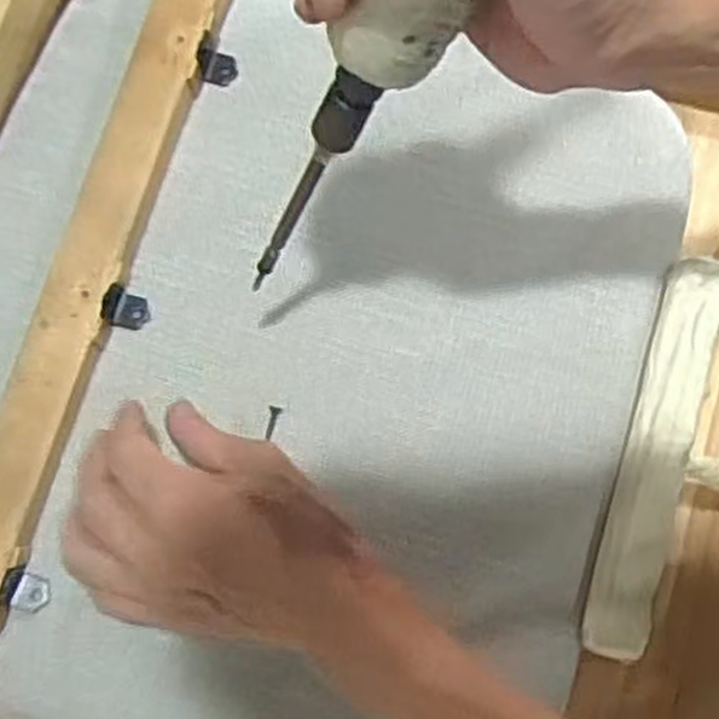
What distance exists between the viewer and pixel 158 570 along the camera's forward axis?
35.4cm

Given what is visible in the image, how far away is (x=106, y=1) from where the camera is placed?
532 mm

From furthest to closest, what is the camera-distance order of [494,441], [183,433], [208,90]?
[208,90] > [494,441] > [183,433]

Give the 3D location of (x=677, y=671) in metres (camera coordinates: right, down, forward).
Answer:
(0.180, 0.176, 0.479)

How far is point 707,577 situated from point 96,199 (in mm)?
397

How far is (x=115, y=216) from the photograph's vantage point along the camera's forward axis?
0.47m

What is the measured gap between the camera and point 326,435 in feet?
1.48

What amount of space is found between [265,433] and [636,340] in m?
0.20

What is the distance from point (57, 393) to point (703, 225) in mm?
389

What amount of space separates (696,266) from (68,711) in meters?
0.40

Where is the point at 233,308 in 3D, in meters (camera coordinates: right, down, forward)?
(-0.066, -0.026, 0.470)

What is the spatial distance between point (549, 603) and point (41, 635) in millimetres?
256

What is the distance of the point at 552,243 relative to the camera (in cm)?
47.8

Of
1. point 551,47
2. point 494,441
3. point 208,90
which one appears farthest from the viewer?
point 208,90

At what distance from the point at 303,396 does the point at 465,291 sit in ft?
0.34

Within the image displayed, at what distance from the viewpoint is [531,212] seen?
48.1 centimetres

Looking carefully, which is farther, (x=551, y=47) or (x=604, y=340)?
(x=604, y=340)

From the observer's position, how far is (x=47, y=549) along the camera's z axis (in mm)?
448

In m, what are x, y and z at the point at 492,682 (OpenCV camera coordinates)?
(0.049, 0.120, 0.317)

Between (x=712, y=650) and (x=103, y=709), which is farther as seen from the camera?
(x=712, y=650)

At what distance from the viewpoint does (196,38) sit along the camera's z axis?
1.622 ft

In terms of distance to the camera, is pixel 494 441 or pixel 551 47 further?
pixel 494 441

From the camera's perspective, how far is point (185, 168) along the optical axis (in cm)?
49.5
